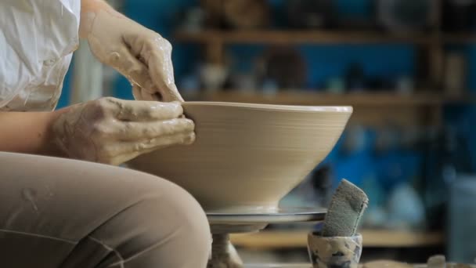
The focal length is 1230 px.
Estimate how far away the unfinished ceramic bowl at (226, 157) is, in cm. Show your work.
Endpoints: (128, 164), (352, 109)
Physical size ≈ 28.5 cm
Apparent size = √((352 - 128)² + (164 - 109)²) = 231 px
Distance = focal length × physical size / apparent size = 1230 × 28.5 / 231 = 151.8 cm
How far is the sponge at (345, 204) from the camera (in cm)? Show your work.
Endpoints: (347, 180), (324, 236)
Physical size ≈ 7.5 cm
Apparent size = √((347 - 324)² + (236 - 180)²) = 61 px
Distance = focal length × physical size / apparent size = 1230 × 7.5 / 61 = 151.2 cm
